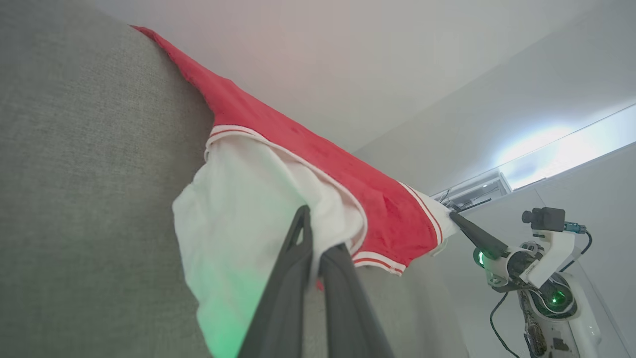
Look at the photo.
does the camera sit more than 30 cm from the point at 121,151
no
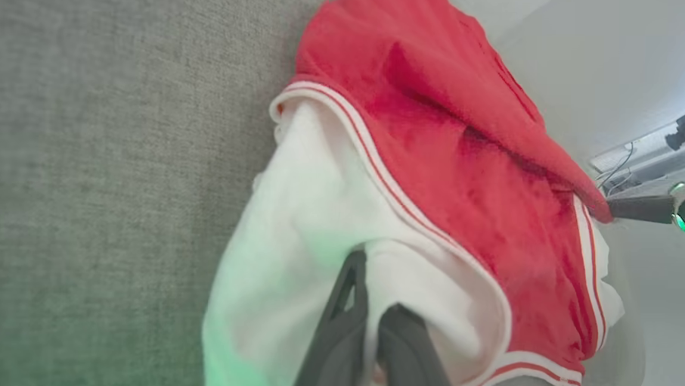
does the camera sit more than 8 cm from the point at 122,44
yes
